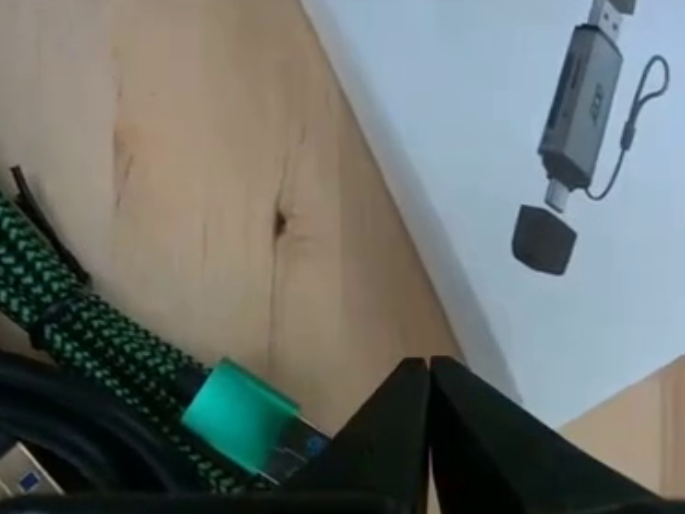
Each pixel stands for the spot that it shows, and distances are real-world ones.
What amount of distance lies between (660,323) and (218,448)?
98 millimetres

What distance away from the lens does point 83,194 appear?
0.122 meters

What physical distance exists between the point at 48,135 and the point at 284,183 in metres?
0.047

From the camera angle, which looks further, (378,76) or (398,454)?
(378,76)

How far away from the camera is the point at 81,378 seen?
10.6cm

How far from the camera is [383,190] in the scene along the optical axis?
0.430ft

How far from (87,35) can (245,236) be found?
5.2 centimetres

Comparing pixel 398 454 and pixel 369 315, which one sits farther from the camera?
pixel 369 315

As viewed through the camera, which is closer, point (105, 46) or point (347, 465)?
point (347, 465)

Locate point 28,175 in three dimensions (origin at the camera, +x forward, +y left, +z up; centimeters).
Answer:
(12.1, 6.1, 1.6)

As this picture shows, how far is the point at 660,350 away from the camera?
0.422 ft

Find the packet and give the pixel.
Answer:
(551, 163)

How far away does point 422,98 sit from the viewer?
0.125 metres

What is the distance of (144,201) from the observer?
123mm

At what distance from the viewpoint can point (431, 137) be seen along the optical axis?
124mm

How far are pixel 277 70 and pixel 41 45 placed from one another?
0.047 metres

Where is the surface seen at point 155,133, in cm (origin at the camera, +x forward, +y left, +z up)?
(12.6, 3.8, 2.5)

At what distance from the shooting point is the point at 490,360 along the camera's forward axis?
0.124 metres
